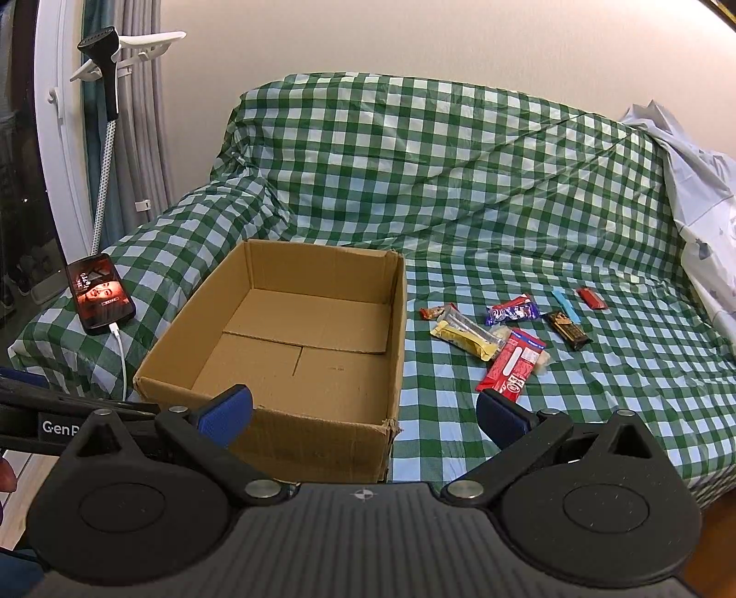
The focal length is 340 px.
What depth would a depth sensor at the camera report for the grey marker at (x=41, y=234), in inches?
No grey marker in view, so I can't say.
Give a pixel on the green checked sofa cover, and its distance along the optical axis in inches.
(x=460, y=183), 29.6 in
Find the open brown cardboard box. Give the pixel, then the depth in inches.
(x=294, y=340), 20.2 in
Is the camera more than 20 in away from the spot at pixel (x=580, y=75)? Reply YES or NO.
YES
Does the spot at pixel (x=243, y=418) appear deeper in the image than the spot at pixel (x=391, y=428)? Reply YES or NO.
NO
